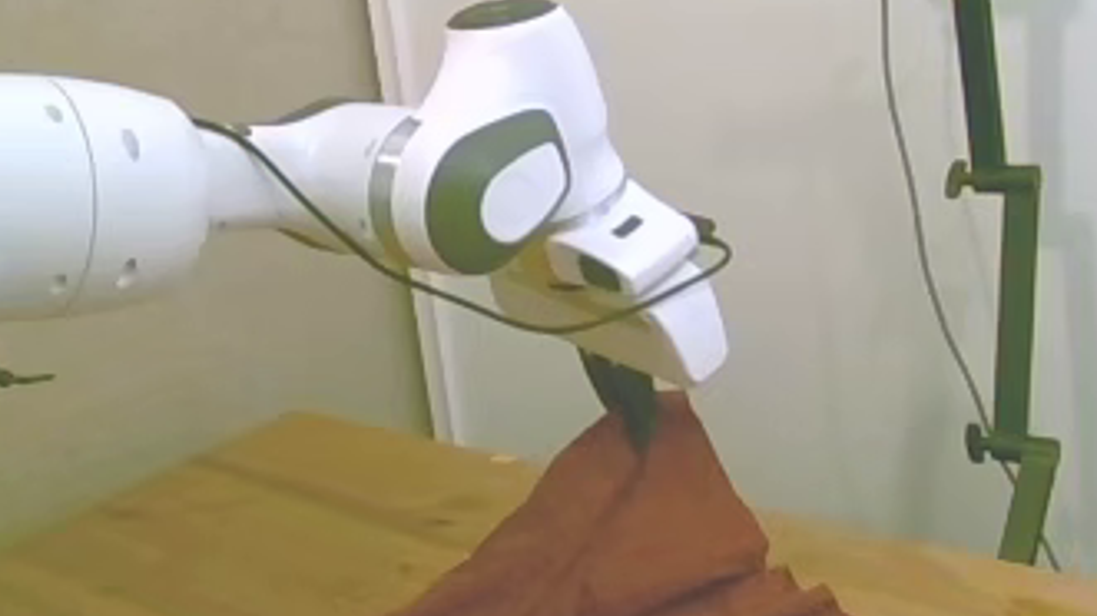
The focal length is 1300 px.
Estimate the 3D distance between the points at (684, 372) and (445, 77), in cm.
23.8
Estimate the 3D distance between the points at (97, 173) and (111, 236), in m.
0.027
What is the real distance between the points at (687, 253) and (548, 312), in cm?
14.2
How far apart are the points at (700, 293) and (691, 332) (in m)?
0.026
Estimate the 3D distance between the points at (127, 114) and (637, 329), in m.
0.384
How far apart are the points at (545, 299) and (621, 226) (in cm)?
11.6
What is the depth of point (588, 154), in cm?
79.3
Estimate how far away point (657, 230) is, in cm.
80.1
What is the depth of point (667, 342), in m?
0.804
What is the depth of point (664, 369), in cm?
83.3
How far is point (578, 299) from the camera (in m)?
0.873
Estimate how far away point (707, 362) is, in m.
0.815
